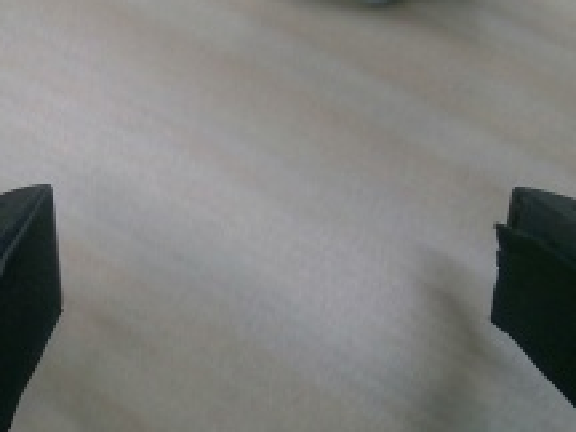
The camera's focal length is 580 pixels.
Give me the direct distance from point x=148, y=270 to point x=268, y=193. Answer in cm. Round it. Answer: 3 cm.
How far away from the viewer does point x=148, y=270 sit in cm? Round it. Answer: 12 cm.
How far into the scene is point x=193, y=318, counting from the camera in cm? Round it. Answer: 11 cm.
